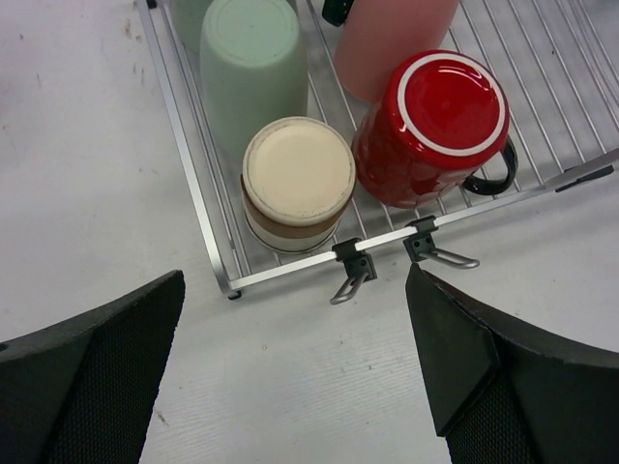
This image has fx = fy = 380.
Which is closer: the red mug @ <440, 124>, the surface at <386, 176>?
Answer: the red mug @ <440, 124>
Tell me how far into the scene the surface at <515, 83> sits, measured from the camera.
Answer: about 39.1 cm
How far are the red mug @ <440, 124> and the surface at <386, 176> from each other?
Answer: about 5.2 cm
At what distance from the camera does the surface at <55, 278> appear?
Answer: about 31.1 cm
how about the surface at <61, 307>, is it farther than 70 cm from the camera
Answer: no
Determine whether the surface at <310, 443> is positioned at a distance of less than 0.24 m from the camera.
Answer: no
